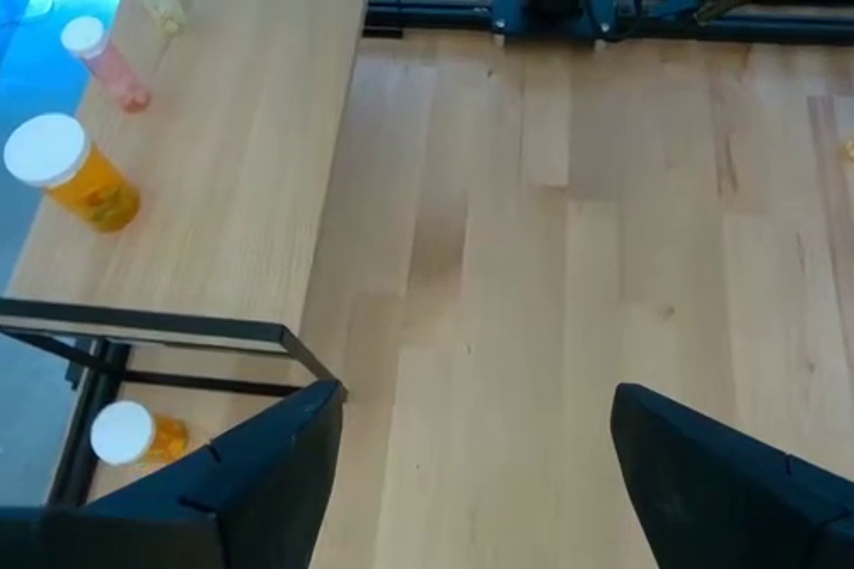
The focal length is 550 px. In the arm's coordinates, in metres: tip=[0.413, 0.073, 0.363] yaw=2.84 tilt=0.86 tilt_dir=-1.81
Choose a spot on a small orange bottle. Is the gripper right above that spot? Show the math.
Small orange bottle: pixel (55, 160)
Going straight down, the gripper lands at: (478, 565)
Gap right in the picture: about -0.235 m
Gap up in the picture: about 0.193 m
Picture right, in the arm's axes = (cos(yaw), sin(yaw)) = (cos(2.84), sin(2.84)) = (-0.955, 0.297)
Picture up, in the arm's axes = (-sin(yaw), cos(yaw)) = (-0.297, -0.955)
Move = gap right * picture right + gap up * picture up = -0.235 * (-0.955, 0.297) + 0.193 * (-0.297, -0.955) = (0.167, -0.254) m
Target = tip + move = (0.413, 0.073) + (0.167, -0.254) = (0.580, -0.181) m
Length of the move = sqrt(0.167^2 + (-0.254)^2) = 0.304 m
Lined up (within 0.02 m)? 0.304 >= 0.02, so no
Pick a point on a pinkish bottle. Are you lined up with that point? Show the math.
Pinkish bottle: pixel (86, 36)
Going straight down, the gripper lands at: (478, 565)
Gap right in the picture: about -0.238 m
Gap up in the picture: about 0.286 m
Picture right, in the arm's axes = (cos(yaw), sin(yaw)) = (cos(2.84), sin(2.84)) = (-0.955, 0.297)
Picture up, in the arm's axes = (-sin(yaw), cos(yaw)) = (-0.297, -0.955)
Move = gap right * picture right + gap up * picture up = -0.238 * (-0.955, 0.297) + 0.286 * (-0.297, -0.955) = (0.142, -0.344) m
Target = tip + move = (0.413, 0.073) + (0.142, -0.344) = (0.555, -0.271) m
Length of the move = sqrt(0.142^2 + (-0.344)^2) = 0.372 m
Lined up (within 0.02 m)? 0.372 >= 0.02, so no
